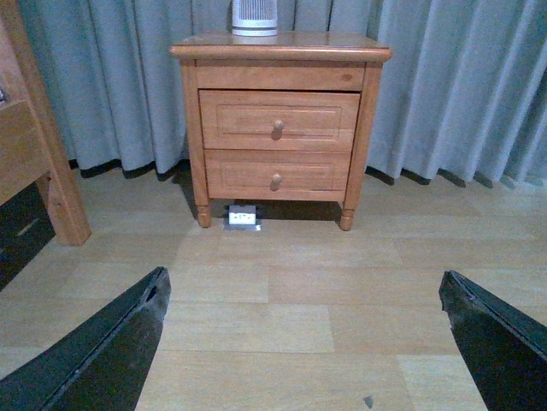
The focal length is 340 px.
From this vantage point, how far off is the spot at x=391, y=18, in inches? 36.0 in
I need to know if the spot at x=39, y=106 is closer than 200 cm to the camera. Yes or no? Yes
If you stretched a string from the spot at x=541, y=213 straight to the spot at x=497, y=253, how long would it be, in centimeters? 34.7 cm
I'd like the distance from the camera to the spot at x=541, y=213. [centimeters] 113.2 cm
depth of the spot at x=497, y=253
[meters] 0.947 m
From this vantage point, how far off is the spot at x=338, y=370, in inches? 24.9 in
